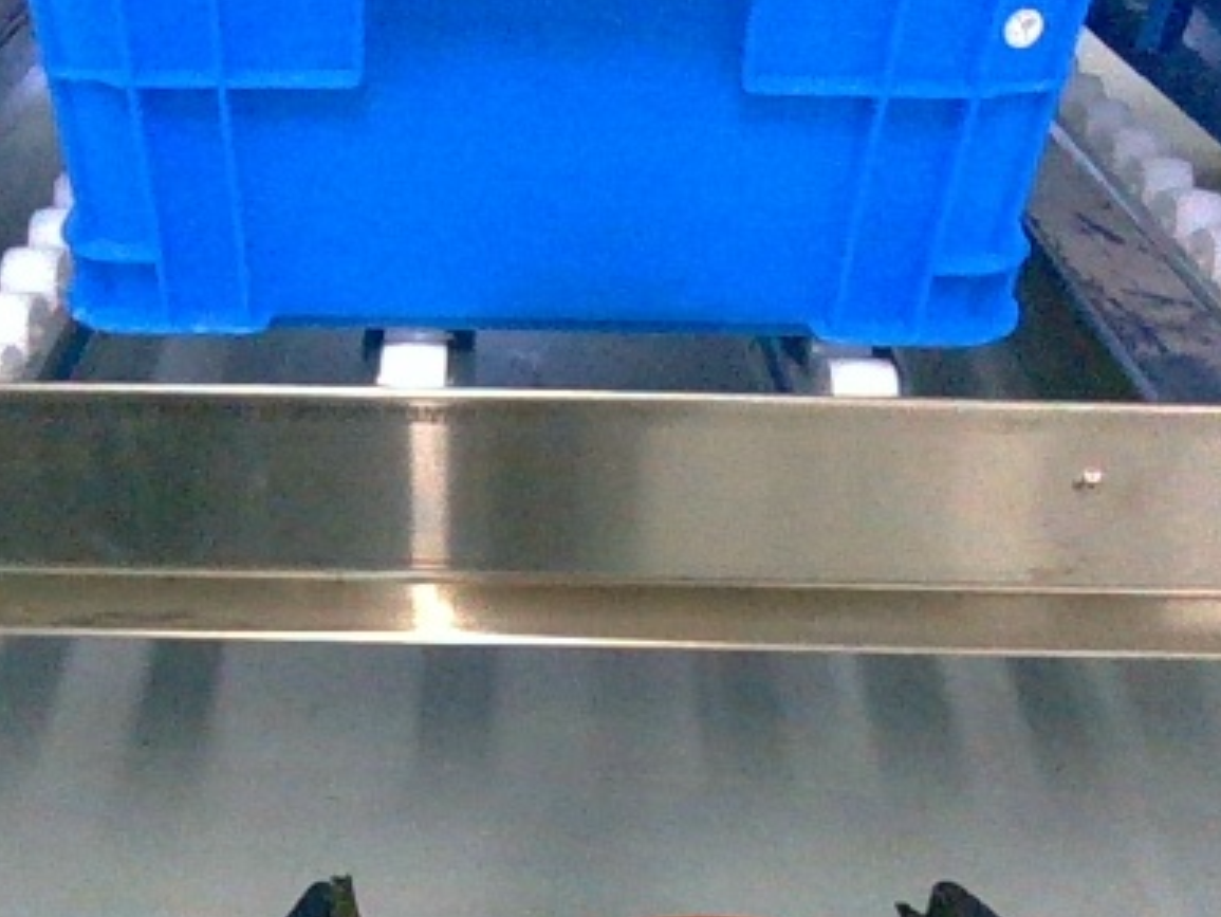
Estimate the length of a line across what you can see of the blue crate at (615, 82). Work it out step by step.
Actual span ~ 28.5 cm
Opposite edges: (52, 82), (1064, 82)
Span in the image = 1064 - 52 = 1012 px
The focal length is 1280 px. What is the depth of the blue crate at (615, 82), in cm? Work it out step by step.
Depth = focal length * actual span / span in the image = 1280 * 28.5 / 1012 = 36.0 cm
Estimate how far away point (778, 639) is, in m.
0.397
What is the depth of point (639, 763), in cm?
75.4
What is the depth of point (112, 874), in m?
0.702
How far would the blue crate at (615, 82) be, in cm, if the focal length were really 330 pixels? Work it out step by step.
Depth = focal length * actual span / span in the image = 330 * 28.5 / 1012 = 9.3 cm
